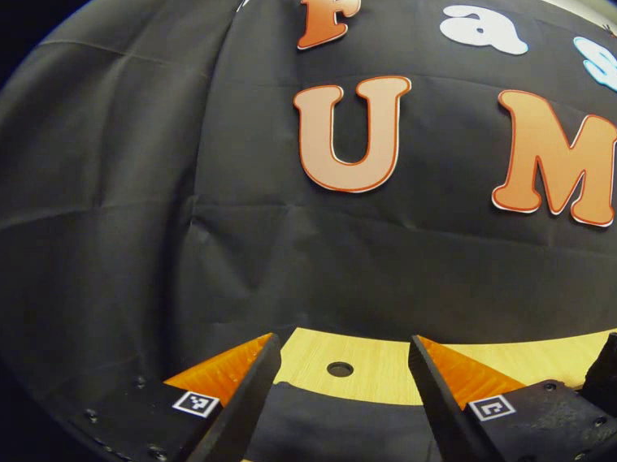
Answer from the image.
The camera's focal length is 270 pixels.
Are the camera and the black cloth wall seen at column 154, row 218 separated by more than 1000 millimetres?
No.
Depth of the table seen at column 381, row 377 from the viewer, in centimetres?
Estimated at 40.3 centimetres.
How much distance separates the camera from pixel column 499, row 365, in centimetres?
Maybe 37.1 centimetres.
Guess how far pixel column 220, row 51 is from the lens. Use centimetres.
Approximately 56.5 centimetres.
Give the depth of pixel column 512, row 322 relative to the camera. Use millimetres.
About 432 millimetres.
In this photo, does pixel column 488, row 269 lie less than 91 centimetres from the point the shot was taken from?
Yes.
